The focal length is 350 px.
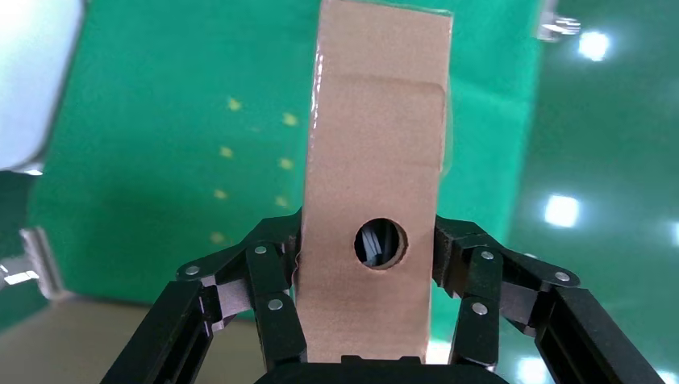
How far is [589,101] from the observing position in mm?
550

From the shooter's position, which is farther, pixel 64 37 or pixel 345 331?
pixel 64 37

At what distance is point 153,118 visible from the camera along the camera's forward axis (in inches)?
16.32

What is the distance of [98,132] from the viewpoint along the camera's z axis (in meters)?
0.405

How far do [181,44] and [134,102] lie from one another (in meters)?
0.087

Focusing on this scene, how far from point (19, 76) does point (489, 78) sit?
23.74 inches

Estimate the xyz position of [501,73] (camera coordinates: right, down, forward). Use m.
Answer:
(0.234, -0.172, 0.507)

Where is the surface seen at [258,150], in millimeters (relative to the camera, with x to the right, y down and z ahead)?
(-100, -51, 435)

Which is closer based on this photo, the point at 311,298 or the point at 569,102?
the point at 311,298

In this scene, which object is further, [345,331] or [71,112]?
[71,112]

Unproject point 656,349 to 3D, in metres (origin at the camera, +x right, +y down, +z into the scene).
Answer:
(0.520, 0.259, 0.565)

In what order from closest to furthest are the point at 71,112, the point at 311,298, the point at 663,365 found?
the point at 311,298, the point at 71,112, the point at 663,365

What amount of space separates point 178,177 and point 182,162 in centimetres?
1.8

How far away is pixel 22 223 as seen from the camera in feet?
1.292

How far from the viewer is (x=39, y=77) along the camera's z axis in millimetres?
423

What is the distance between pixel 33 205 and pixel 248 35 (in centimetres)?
31.4

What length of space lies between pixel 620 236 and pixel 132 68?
74.3 cm

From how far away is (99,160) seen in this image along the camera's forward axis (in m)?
0.406

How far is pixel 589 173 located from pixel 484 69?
0.796ft

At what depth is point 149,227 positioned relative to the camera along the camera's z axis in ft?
1.366

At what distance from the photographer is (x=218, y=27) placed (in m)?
0.428

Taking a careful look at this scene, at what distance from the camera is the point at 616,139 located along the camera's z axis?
0.558 meters

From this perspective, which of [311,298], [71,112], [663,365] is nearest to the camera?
[311,298]
